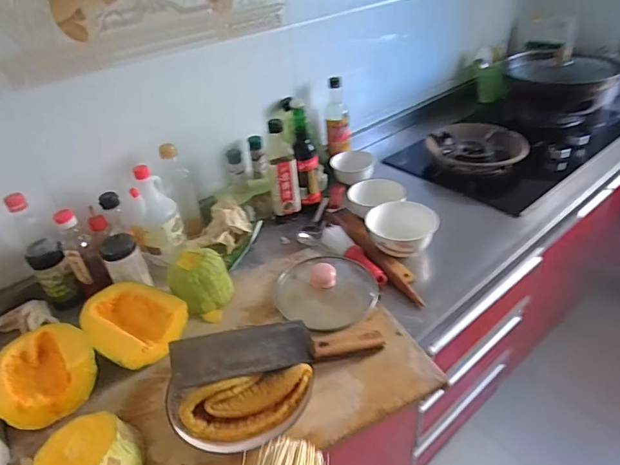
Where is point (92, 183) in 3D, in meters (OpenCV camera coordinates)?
(-0.451, -0.101, 0.890)

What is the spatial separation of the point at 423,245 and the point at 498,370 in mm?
542

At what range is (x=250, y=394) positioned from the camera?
1.914 feet

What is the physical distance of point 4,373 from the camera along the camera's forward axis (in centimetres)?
62.4

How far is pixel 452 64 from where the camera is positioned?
1427 millimetres

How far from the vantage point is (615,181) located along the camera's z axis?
3.704 ft

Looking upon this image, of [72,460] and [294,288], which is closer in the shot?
[72,460]

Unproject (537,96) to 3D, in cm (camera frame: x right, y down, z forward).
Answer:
(67.2, -40.0, 126.5)

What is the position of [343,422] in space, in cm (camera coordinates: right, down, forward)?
(4.5, 25.7, 57.9)

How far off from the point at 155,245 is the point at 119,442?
0.425 meters

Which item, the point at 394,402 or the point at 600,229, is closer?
the point at 394,402

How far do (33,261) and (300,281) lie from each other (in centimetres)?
48.2

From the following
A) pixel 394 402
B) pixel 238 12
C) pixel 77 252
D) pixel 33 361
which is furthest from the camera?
pixel 238 12

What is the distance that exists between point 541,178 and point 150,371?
105.6 centimetres

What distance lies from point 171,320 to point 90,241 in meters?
0.256

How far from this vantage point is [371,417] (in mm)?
586

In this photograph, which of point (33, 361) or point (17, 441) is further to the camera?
point (33, 361)

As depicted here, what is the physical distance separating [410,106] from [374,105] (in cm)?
14.7

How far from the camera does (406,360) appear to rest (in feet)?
2.153

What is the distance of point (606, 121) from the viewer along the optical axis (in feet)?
4.363

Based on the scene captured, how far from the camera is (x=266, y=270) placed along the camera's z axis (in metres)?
0.855

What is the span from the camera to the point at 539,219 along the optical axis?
901 mm

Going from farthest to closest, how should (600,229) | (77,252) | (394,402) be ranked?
(600,229), (77,252), (394,402)
